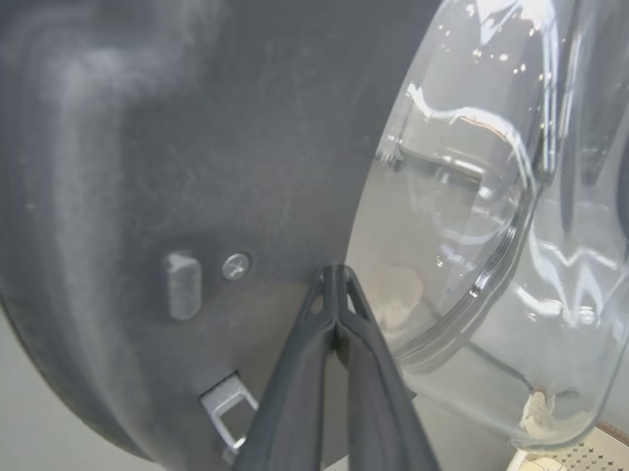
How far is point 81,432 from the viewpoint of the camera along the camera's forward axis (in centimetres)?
51.6

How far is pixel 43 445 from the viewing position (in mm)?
487

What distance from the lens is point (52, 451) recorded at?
19.03 inches

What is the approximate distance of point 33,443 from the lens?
48.3 centimetres

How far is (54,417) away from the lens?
1.703ft

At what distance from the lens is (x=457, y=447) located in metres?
0.49

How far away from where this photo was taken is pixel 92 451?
0.50 meters
